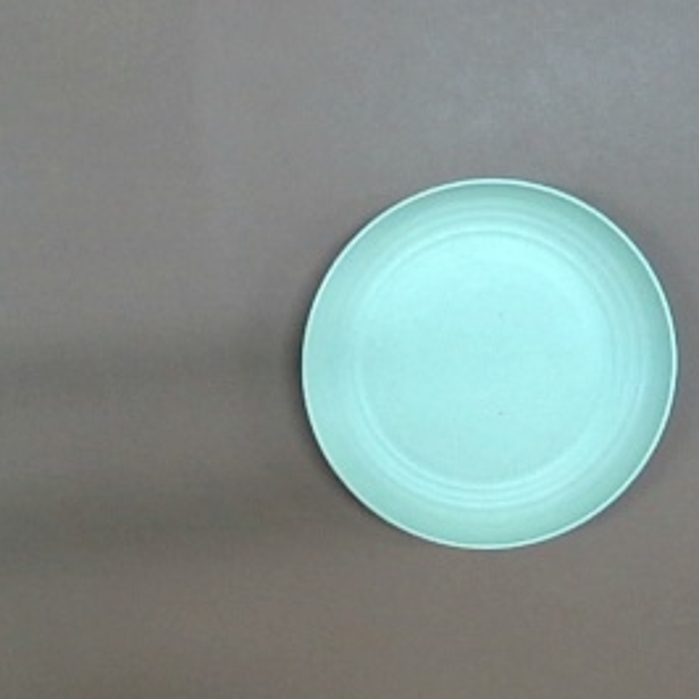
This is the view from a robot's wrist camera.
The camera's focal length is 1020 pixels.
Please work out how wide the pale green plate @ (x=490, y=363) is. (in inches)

My estimate is 8.8 inches.

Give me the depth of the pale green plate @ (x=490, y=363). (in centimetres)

That's 62.3 centimetres.

